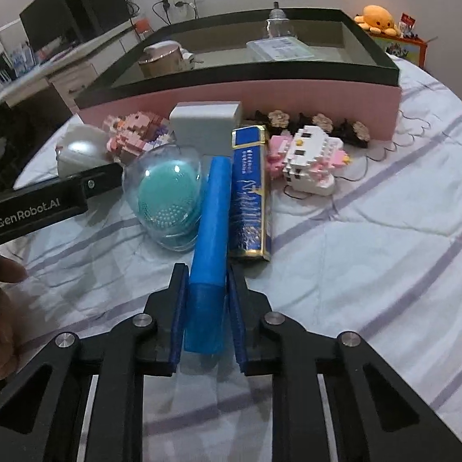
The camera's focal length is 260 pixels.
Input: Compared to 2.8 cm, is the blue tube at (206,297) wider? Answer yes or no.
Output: no
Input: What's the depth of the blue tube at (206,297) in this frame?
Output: 99 mm
